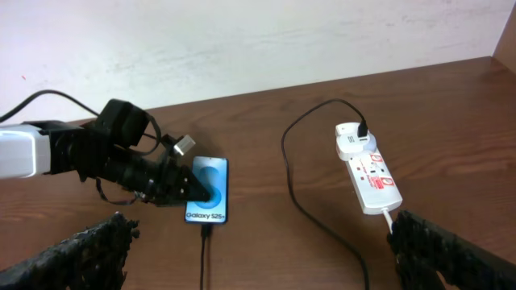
Operator: Hand placement for shoving the white adapter @ (380,200) away from the gripper: right or left side of it, from the camera's view?
Robot: left
Operator: To get the white adapter @ (380,200) sliding toward the phone @ (205,212), which side of it do I hit, left or right, camera view?
Robot: right
